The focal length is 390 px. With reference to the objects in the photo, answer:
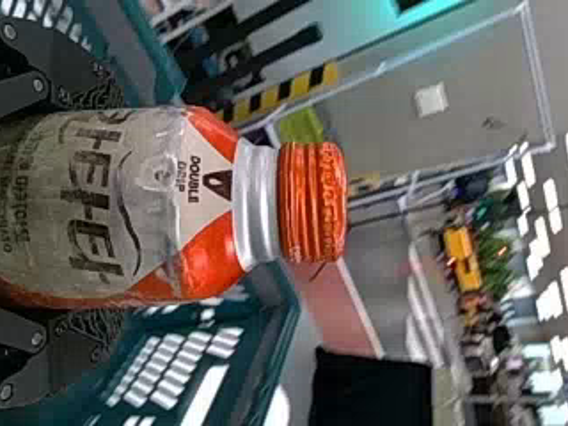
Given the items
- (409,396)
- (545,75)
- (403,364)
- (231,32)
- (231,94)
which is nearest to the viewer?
(231,32)

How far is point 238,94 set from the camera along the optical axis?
2.240 m

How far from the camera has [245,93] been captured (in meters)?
2.219

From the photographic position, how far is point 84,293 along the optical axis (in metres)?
0.132

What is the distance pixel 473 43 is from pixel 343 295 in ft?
6.999

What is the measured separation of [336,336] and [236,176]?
3380 mm

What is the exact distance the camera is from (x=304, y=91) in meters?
2.041

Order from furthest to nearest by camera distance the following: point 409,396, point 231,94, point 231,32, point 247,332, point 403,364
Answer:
point 403,364 → point 409,396 → point 231,94 → point 231,32 → point 247,332

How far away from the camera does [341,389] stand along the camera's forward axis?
2.655 metres

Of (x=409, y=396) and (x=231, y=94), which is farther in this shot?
(x=409, y=396)

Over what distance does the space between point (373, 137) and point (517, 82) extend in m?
0.689

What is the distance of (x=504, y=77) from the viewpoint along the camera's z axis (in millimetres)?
1766

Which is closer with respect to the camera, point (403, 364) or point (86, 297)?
point (86, 297)

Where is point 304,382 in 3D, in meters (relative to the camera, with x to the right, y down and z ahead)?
(0.141, 1.191, 2.701)

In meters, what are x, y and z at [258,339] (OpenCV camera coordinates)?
(-0.027, 0.130, 0.394)

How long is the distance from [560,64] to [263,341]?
193.6 centimetres

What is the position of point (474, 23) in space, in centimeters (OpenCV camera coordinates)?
(84.2, -83.7, 170.6)

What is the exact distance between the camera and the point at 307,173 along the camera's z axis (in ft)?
0.420

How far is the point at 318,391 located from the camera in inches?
106.81

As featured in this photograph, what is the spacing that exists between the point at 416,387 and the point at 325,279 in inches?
41.94

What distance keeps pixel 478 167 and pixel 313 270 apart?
1.727 meters

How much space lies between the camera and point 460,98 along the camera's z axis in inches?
73.34
